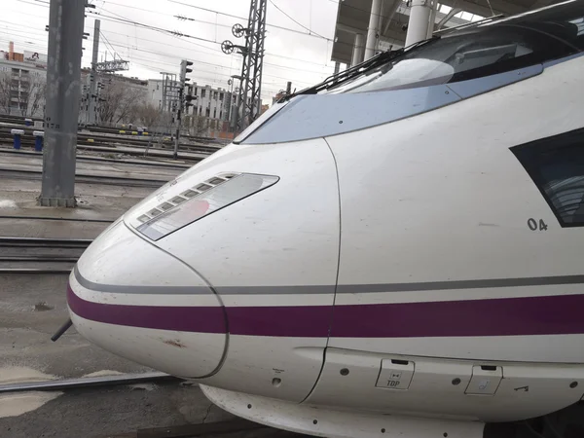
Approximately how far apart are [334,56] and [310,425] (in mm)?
36815

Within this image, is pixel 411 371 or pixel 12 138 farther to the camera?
pixel 12 138

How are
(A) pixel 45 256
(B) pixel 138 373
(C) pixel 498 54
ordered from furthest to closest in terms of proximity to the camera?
1. (A) pixel 45 256
2. (B) pixel 138 373
3. (C) pixel 498 54

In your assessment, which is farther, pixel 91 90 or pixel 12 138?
pixel 91 90

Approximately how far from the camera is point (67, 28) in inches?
371

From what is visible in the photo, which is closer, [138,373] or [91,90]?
[138,373]

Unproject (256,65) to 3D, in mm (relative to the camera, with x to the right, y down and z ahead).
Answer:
(-2290, -9880, 31391)

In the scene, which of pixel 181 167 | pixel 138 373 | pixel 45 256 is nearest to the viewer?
pixel 138 373

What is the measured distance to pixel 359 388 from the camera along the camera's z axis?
2166 mm

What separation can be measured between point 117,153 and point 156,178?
795 centimetres

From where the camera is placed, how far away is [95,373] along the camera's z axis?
387 centimetres

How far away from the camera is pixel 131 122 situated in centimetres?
6956

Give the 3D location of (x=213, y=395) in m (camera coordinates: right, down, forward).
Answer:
(-0.41, 0.92, 2.52)

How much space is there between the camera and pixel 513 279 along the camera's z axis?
83.9 inches

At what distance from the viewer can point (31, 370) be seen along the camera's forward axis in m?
3.80

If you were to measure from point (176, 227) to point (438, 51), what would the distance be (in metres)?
1.85

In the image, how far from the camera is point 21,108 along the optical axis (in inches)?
2628

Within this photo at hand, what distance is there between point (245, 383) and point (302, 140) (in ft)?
3.87

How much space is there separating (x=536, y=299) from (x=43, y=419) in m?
3.03

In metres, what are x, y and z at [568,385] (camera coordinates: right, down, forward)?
(1.30, 0.78, 2.29)

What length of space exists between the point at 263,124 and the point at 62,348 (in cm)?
283

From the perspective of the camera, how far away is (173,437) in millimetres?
3059

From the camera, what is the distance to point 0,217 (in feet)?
28.1
